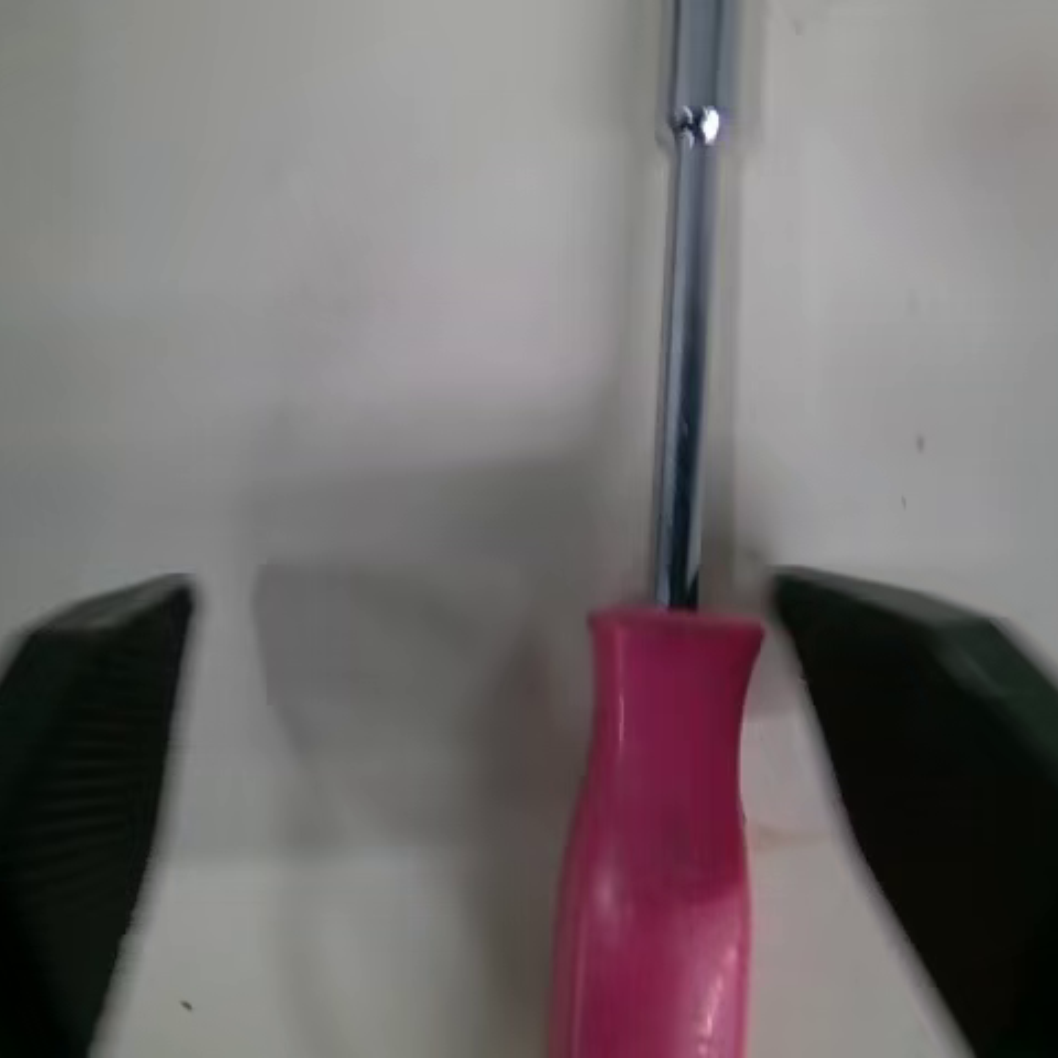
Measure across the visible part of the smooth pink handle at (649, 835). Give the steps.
True span: about 1.8 cm
Edges: (572, 831), (743, 840)
Span in the image = sqrt((743 - 572)^2 + (840 - 831)^2) = 171 px
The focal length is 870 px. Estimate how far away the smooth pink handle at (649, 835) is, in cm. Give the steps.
Distance from the camera = focal length * true span / span in the image = 870 * 1.8 / 171 = 9.2 cm
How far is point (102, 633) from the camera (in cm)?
7.4
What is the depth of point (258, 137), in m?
0.110
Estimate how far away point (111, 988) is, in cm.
7.3
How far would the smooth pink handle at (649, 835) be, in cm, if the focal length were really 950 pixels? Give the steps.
Distance from the camera = focal length * true span / span in the image = 950 * 1.8 / 171 = 10.0 cm
